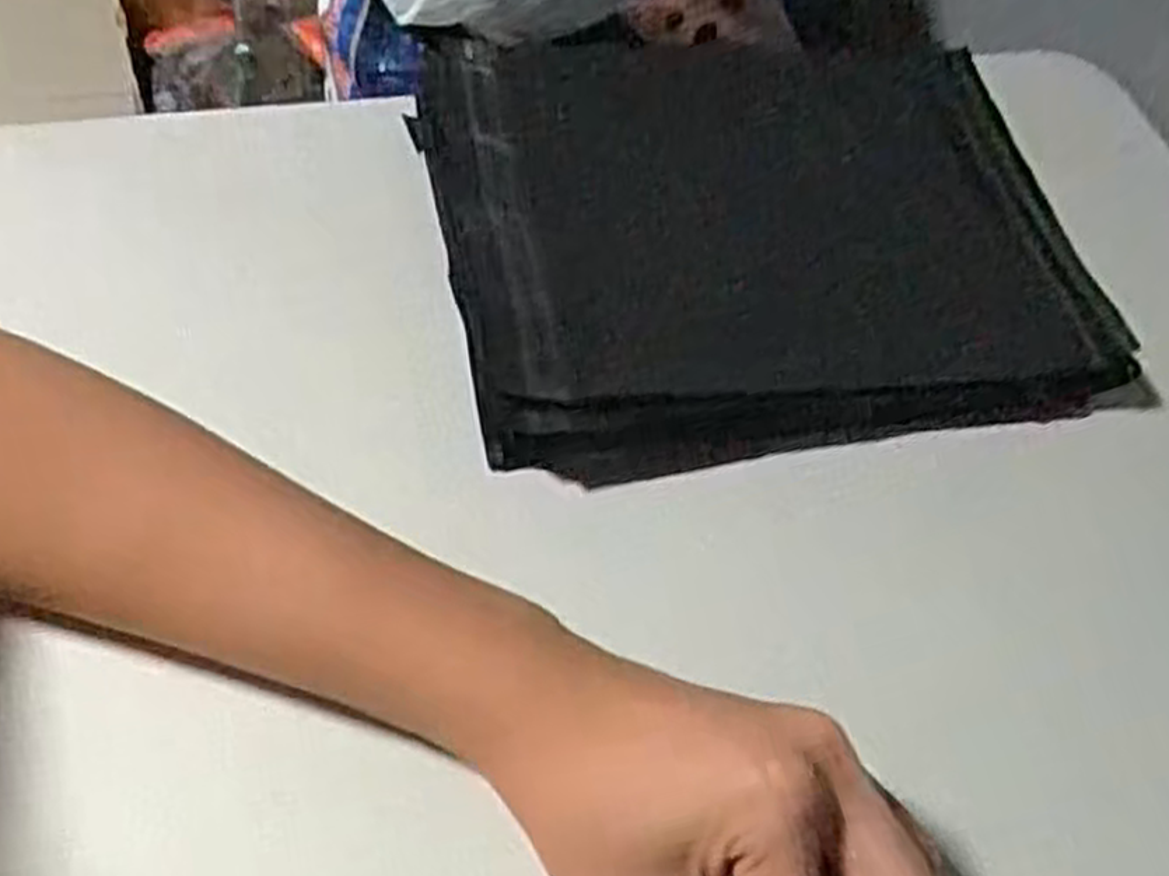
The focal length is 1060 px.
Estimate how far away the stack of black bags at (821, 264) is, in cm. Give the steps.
Endpoints: (453, 303), (1113, 303)
Physical size ≈ 27.8 cm
Apparent size = 1113 - 453 = 660 px
Distance from the camera = focal length · physical size / apparent size = 1060 · 27.8 / 660 = 44.6 cm
